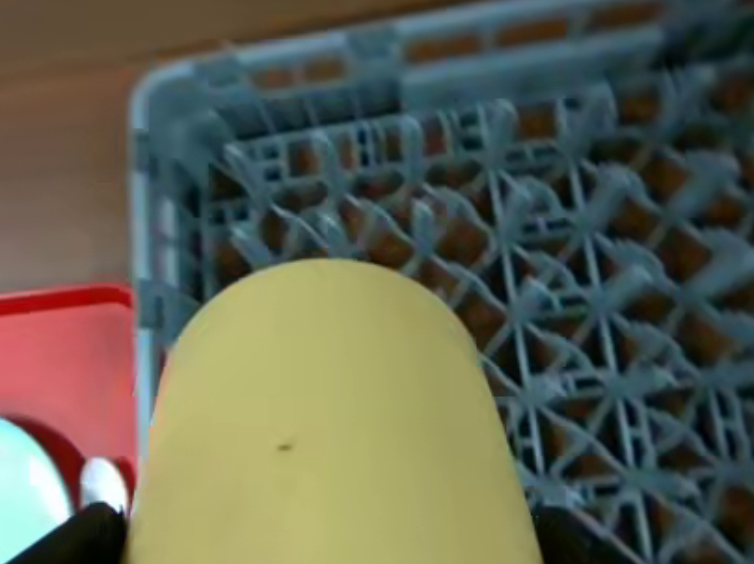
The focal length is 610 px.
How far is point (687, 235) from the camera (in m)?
0.38
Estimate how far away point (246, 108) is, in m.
0.41
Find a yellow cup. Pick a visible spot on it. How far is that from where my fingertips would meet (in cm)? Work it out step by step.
Where the fingertips would meet: pixel (320, 534), depth ≈ 9.5 cm
Yellow cup: pixel (328, 443), depth ≈ 7.6 cm
Ahead = object depth - fingertip depth = 7.6 - 9.5 = -1.9 cm
Right of the fingertips ≈ 0.1 cm
Down from the fingertips ≈ -1.8 cm
Straight-line distance = √(ahead² + right² + down²) = √((-1.9)² + 0.1² + (-1.8)²) = 2.6 cm
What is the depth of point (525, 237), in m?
0.39
